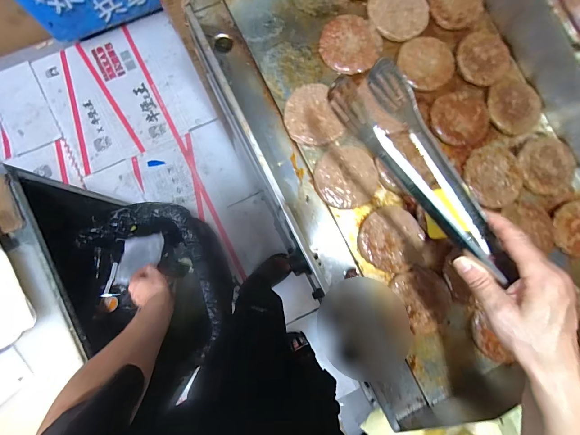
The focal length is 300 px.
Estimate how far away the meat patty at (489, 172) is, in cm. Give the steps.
Edges: (492, 142), (492, 209)
Real size ~ 10.8 cm
Size in pixels = 209 - 142 = 67 px
Depth = focal length * real size / size in pixels = 300 * 10.8 / 67 = 48.4 cm
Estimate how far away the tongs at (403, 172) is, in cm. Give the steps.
Edges: (368, 76), (509, 286)
Real size ~ 25.7 cm
Size in pixels = sqrt((509 - 368)**2 + (286 - 76)**2) = 253 px
Depth = focal length * real size / size in pixels = 300 * 25.7 / 253 = 30.5 cm
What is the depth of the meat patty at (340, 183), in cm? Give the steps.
Edges: (313, 176), (378, 176)
Real size ~ 10.5 cm
Size in pixels = 378 - 313 = 65 px
Depth = focal length * real size / size in pixels = 300 * 10.5 / 65 = 48.5 cm
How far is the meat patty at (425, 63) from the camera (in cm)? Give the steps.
Edges: (396, 63), (455, 63)
Real size ~ 9.6 cm
Size in pixels = 455 - 396 = 59 px
Depth = focal length * real size / size in pixels = 300 * 9.6 / 59 = 48.8 cm
